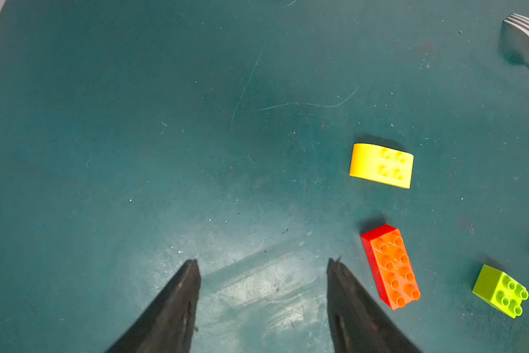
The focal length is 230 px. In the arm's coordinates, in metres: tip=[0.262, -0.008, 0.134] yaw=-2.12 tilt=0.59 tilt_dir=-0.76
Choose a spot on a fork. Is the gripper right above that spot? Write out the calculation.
Fork: pixel (527, 25)
Spot straight below the gripper: (247, 217)
Error right in the image ≈ 0.328 m
Error up in the image ≈ 0.200 m
Image right, in the arm's axes = (cos(yaw), sin(yaw)) = (cos(-2.12), sin(-2.12)) = (-0.522, -0.853)
Image up, in the arm's axes = (-sin(yaw), cos(yaw)) = (0.853, -0.522)
Move = error right × image right + error up × image up = 0.328 × (-0.522, -0.853) + 0.200 × (0.853, -0.522) = (-0.001, -0.384) m
Goal = tip + move = (0.262, -0.008) + (-0.001, -0.384) = (0.261, -0.392) m
Distance to move = √((-0.001)² + (-0.384)²) = 0.384 m
Lined up (within 0.02 m)? 0.384 ≥ 0.02, so no
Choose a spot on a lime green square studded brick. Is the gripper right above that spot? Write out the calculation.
Lime green square studded brick: pixel (497, 288)
Spot straight below the gripper: (247, 217)
Error right in the image ≈ 0.250 m
Error up in the image ≈ -0.069 m
Image right, in the arm's axes = (cos(yaw), sin(yaw)) = (cos(-2.12), sin(-2.12)) = (-0.522, -0.853)
Image up, in the arm's axes = (-sin(yaw), cos(yaw)) = (0.853, -0.522)
Move = error right × image right + error up × image up = 0.250 × (-0.522, -0.853) + (-0.069) × (0.853, -0.522) = (-0.189, -0.177) m
Goal = tip + move = (0.262, -0.008) + (-0.189, -0.177) = (0.073, -0.185) m
Distance to move = √((-0.189)² + (-0.177)²) = 0.259 m
Lined up (within 0.02 m)? 0.259 ≥ 0.02, so no
